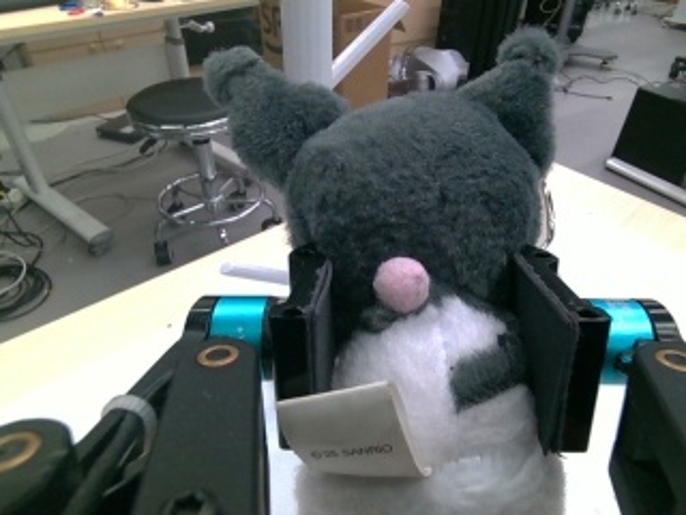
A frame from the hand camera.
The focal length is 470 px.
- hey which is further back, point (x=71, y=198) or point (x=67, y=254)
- Point (x=71, y=198)
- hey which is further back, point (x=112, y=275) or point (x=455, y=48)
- Point (x=455, y=48)
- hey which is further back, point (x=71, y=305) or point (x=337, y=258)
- Point (x=71, y=305)
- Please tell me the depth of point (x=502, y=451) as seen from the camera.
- 0.07 metres
